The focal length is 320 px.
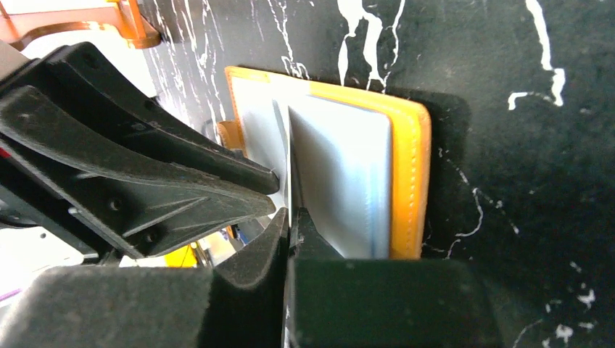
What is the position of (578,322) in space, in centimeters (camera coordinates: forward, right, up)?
(7.2, 6.3, -3.4)

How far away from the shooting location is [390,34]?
0.294 ft

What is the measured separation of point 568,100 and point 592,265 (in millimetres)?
35

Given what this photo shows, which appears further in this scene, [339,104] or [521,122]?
[339,104]

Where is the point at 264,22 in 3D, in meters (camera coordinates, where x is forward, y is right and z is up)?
(0.149, -0.021, 0.074)

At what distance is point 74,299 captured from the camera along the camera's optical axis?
0.031 meters

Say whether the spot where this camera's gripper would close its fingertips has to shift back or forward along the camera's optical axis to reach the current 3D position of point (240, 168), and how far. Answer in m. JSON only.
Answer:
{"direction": "forward", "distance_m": 0.024}

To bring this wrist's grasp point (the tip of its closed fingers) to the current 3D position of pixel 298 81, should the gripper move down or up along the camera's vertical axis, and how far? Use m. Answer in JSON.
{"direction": "up", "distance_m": 0.058}

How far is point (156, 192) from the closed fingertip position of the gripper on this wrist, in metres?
0.068

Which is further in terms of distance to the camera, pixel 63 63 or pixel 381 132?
pixel 63 63

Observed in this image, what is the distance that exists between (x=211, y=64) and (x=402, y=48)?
19.1 cm

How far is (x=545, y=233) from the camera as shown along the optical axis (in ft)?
0.234

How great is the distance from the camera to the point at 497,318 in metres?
0.091

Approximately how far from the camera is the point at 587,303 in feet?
0.226

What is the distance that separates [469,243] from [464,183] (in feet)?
0.062

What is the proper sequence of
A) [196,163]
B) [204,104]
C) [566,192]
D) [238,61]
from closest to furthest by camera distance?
[566,192] < [196,163] < [238,61] < [204,104]

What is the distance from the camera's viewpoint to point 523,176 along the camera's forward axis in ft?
0.234

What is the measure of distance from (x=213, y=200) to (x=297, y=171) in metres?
0.048

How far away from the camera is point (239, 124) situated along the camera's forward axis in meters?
0.211

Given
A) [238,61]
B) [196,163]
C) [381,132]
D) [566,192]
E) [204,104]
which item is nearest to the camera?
[566,192]

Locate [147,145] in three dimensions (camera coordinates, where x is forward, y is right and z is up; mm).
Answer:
(163, -84, 17)

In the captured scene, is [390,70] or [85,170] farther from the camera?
[85,170]

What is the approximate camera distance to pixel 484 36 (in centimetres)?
6.8

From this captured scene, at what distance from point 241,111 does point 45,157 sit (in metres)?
0.102

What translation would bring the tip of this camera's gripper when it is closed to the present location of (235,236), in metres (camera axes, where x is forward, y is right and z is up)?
(0.248, -0.084, -0.058)

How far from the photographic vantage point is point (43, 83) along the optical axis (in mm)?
140

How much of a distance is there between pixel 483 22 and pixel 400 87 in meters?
0.028
